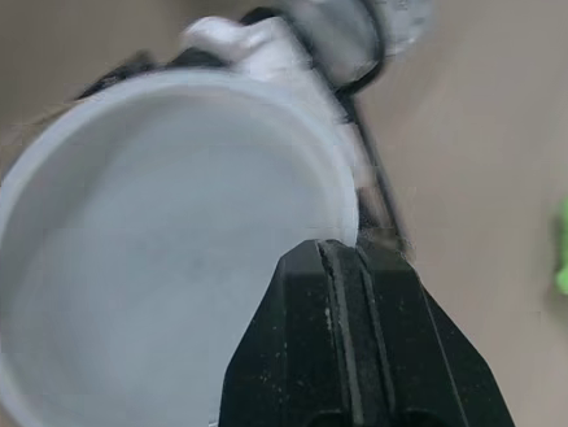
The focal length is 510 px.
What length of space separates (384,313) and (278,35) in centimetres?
13.3

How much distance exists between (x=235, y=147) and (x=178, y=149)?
12 mm

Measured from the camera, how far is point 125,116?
9.7 centimetres

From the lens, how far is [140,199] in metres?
0.110

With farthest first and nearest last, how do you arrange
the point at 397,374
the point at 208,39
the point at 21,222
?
the point at 208,39 → the point at 21,222 → the point at 397,374

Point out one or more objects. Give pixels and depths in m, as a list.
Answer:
- round translucent white lid [143,291]: 0.111 m

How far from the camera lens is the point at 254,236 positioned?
113 millimetres

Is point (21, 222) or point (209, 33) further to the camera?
point (209, 33)

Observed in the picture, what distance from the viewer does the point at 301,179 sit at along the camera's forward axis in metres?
0.110

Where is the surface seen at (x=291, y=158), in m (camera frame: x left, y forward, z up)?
(-0.002, 0.109, 0.012)

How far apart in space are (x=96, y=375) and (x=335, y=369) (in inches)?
2.48

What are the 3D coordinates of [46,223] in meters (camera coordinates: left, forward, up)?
(0.047, 0.100, -0.002)

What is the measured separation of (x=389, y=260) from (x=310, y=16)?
14.3 centimetres

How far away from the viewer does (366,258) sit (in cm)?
7.8

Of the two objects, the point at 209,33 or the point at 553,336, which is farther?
the point at 553,336

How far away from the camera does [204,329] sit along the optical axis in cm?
11.2

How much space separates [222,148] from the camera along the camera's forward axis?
10.9 cm

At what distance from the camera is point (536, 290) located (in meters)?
0.392
